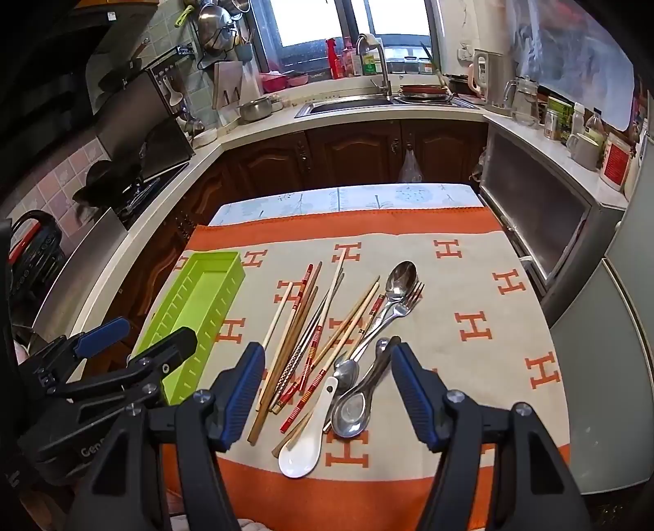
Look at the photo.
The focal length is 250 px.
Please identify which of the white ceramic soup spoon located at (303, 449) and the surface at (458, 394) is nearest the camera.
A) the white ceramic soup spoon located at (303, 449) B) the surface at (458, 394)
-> B
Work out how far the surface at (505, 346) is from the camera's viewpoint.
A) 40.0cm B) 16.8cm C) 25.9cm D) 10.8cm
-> C
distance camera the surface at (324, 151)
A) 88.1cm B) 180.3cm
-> A
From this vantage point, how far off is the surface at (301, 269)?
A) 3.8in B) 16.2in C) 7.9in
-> B
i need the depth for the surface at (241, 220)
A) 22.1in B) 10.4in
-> A
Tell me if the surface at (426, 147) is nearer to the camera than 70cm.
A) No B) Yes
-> A
